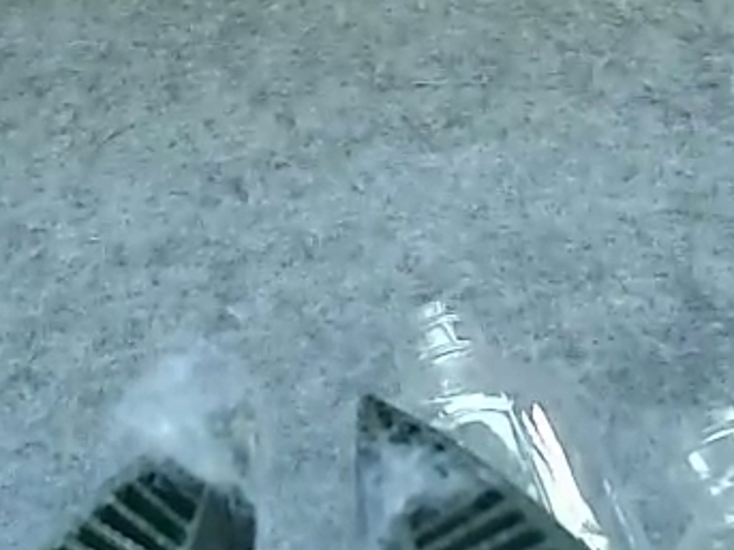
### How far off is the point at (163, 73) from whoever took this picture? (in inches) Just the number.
11.0

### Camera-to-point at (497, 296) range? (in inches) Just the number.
8.9

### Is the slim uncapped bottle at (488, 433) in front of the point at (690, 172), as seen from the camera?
yep

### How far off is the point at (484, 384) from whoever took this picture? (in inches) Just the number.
8.3

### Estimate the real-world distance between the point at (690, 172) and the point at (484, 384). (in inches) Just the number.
3.2

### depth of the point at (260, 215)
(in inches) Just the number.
9.7

